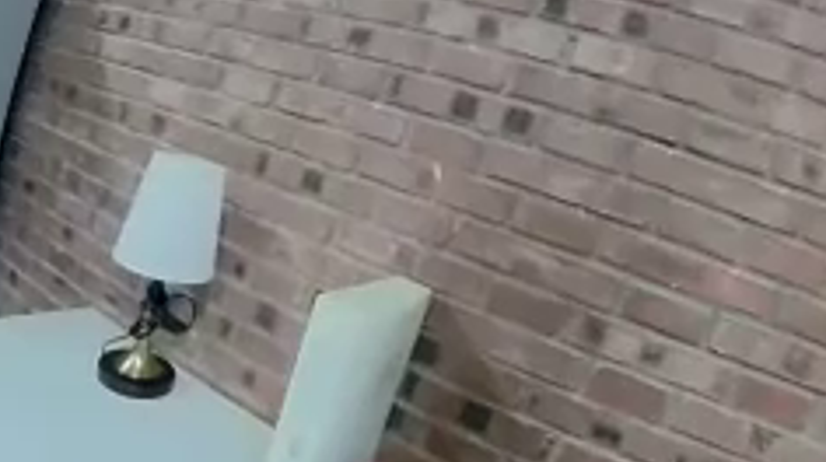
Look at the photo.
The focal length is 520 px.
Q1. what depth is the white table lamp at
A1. Roughly 74.7 centimeters.

